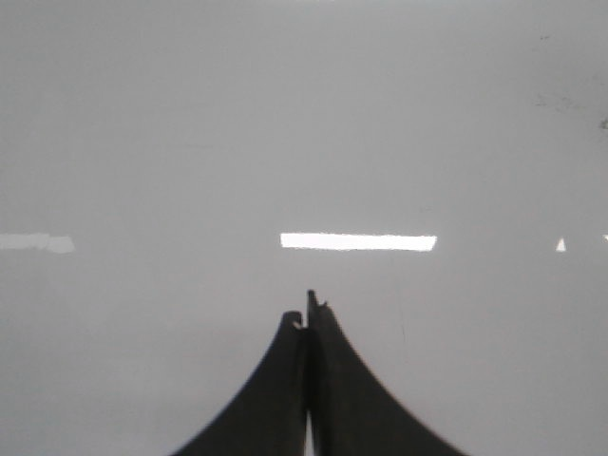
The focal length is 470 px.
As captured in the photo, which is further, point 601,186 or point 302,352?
point 601,186

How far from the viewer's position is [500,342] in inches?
14.04

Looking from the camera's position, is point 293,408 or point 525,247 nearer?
point 293,408

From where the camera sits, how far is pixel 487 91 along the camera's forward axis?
0.377 m

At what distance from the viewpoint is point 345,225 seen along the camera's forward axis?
37.3 centimetres

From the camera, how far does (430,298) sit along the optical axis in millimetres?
363

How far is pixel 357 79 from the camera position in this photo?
1.259 feet

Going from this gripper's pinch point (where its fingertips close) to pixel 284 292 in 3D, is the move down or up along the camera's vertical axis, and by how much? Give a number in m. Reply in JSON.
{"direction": "down", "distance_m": 0.027}

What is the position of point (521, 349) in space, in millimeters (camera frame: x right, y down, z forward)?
(166, 99, 355)

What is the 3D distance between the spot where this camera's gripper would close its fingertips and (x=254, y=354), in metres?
0.261

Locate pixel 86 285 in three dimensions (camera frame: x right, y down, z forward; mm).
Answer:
(-171, 55, 376)

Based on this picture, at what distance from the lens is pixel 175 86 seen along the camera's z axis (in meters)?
0.391

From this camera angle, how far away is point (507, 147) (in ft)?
1.220

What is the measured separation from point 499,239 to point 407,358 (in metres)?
0.116

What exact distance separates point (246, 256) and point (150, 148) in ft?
0.392

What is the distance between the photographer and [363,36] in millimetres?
387

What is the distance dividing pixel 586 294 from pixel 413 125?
0.183 m

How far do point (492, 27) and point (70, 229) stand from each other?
14.92 inches

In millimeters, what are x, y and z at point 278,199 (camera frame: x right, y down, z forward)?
(-18, -14, 377)

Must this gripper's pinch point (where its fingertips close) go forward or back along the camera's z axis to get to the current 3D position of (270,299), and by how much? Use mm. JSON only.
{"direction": "forward", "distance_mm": 252}

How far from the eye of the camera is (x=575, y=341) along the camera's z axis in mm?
354

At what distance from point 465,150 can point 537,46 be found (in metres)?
0.103

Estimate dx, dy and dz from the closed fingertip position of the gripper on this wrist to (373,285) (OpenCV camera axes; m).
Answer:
(0.054, 0.022, 0.250)

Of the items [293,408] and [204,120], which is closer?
[293,408]

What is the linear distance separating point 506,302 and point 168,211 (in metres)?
0.274
